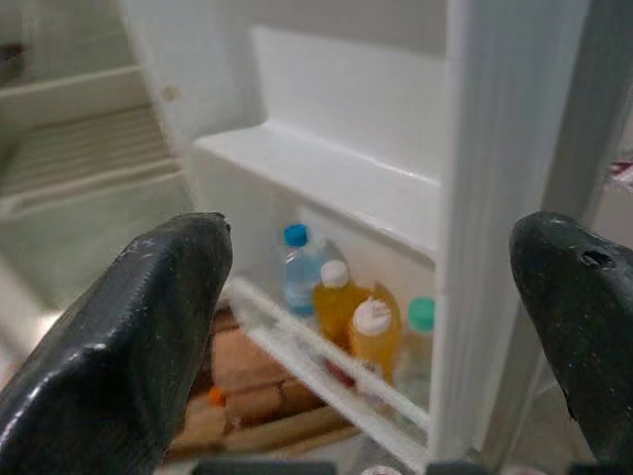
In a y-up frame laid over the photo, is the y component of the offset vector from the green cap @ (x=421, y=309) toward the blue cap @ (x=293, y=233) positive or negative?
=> Positive.
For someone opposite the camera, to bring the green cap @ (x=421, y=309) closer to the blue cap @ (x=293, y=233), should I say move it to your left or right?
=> Right.
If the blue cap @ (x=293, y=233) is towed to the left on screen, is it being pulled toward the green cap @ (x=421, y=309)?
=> No.
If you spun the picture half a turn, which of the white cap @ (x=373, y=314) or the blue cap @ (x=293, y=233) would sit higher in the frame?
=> The white cap.
